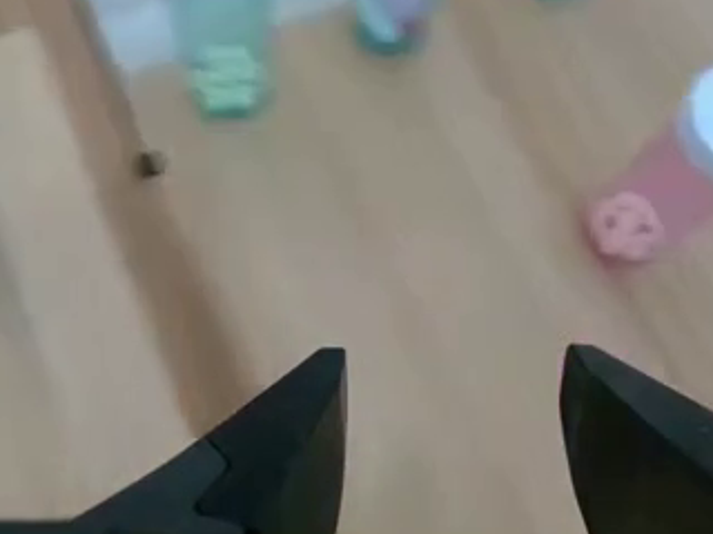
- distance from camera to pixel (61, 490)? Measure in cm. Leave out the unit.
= 29.5
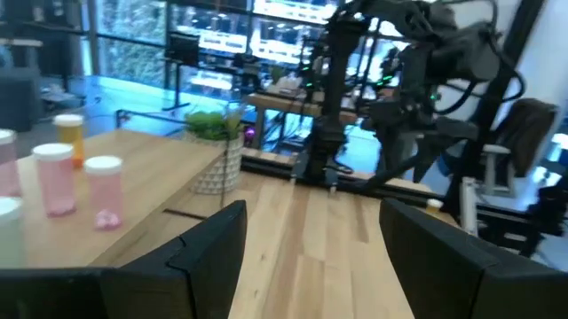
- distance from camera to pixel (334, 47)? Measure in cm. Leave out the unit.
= 65.8
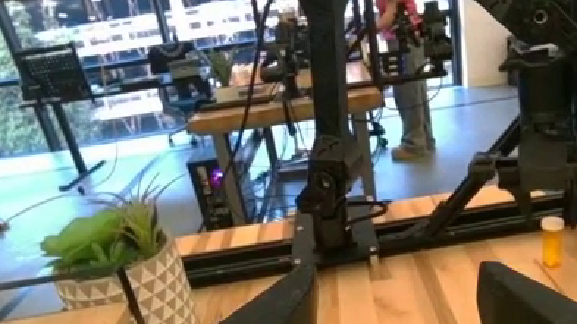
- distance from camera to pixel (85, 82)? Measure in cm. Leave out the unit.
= 381.4
